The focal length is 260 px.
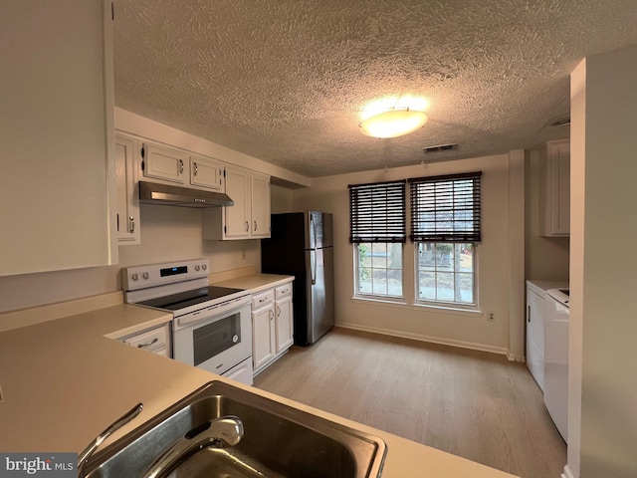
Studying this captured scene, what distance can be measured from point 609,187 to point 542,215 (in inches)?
69.3

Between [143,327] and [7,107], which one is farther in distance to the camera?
[143,327]

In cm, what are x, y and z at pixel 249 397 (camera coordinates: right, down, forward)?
(-22, 51, 83)

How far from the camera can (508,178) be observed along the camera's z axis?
9.68 feet

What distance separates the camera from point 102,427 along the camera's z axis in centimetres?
68

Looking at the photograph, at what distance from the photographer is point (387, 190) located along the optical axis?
357 cm

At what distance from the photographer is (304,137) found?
2377 millimetres

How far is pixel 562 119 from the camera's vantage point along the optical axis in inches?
79.6

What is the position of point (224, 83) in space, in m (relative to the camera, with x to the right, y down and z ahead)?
(-0.54, -0.90, 1.48)

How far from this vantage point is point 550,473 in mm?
1545

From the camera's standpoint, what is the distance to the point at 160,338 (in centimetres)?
173

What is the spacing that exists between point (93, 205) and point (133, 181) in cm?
128

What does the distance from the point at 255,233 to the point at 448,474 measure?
2.74 meters

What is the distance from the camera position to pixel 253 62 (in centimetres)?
130

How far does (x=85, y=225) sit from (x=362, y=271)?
11.2 feet

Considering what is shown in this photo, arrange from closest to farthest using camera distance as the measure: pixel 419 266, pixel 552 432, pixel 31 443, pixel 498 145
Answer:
pixel 31 443 → pixel 552 432 → pixel 498 145 → pixel 419 266

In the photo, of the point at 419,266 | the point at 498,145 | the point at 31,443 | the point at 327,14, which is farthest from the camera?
the point at 419,266

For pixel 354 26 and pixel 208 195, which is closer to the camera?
pixel 354 26

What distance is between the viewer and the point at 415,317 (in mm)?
3465

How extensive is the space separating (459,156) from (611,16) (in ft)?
6.78

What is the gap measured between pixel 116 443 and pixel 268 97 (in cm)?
174

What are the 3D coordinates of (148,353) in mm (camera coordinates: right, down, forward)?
(-747, 501, 1133)

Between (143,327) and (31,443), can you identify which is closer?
(31,443)
